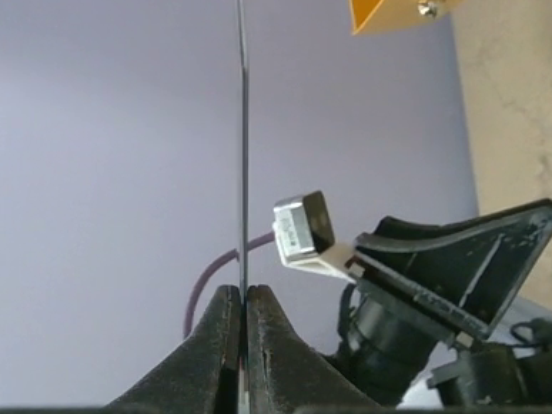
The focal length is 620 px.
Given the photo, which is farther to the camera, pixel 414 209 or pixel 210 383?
pixel 414 209

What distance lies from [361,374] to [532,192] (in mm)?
353

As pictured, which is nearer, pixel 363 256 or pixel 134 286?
pixel 363 256

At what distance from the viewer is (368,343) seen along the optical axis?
1.380 ft

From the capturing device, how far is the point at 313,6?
837 mm

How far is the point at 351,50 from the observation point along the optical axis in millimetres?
847

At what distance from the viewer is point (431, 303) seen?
384 millimetres

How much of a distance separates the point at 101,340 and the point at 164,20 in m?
0.44

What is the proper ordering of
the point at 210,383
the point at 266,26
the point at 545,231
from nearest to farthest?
the point at 210,383, the point at 545,231, the point at 266,26

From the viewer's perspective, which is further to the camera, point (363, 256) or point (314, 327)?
point (314, 327)

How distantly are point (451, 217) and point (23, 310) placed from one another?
61.0 cm

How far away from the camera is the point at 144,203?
84.1 centimetres

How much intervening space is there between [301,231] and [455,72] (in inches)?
21.02

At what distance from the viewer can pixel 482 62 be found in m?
0.74

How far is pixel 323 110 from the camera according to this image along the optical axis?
851mm

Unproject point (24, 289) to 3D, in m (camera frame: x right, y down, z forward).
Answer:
(-0.347, 0.113, 0.837)

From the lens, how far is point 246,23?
83.2 centimetres

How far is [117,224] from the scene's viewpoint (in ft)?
2.75

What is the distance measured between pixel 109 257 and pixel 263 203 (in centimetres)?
22.5

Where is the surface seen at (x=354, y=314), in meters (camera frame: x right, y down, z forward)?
(0.055, 0.076, 0.437)

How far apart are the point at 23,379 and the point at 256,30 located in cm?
57.9

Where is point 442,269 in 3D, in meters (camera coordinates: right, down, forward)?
(0.104, 0.039, 0.390)

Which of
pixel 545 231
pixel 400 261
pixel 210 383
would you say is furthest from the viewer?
pixel 400 261
